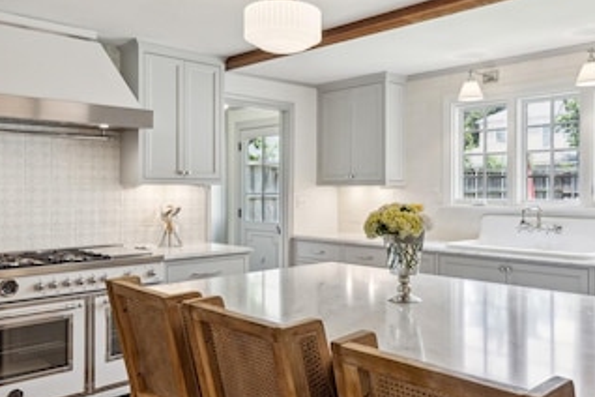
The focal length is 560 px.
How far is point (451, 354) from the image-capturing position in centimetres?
158

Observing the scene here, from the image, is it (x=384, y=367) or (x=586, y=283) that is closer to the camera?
(x=384, y=367)

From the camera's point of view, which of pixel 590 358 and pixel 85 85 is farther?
pixel 85 85

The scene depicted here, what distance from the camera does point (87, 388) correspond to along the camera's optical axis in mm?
3452

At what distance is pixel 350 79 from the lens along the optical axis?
5.31m

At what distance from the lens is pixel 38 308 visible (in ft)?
10.7

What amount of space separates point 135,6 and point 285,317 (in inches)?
89.0

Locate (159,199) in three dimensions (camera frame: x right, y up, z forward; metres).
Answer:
(-1.08, -0.01, 4.55)

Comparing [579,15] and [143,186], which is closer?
[579,15]

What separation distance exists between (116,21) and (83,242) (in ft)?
5.08

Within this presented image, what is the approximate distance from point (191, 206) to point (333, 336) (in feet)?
10.3

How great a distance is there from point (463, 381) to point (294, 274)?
1.93m

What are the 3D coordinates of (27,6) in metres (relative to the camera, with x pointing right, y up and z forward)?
(-1.57, 1.12, 3.42)

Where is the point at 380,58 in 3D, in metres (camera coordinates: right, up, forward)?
(0.68, 1.12, 4.51)

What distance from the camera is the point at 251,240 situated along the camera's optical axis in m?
6.28

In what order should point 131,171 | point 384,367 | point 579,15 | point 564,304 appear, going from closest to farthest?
point 384,367, point 564,304, point 579,15, point 131,171

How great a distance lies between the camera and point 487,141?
4.71 m

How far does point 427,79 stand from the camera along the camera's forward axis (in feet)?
16.6

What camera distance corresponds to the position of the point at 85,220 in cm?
415

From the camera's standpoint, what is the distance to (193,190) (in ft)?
15.6

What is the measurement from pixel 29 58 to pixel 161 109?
3.21 feet

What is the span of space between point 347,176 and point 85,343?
2.76 m

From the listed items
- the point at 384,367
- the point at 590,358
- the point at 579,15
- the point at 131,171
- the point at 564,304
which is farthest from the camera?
the point at 131,171
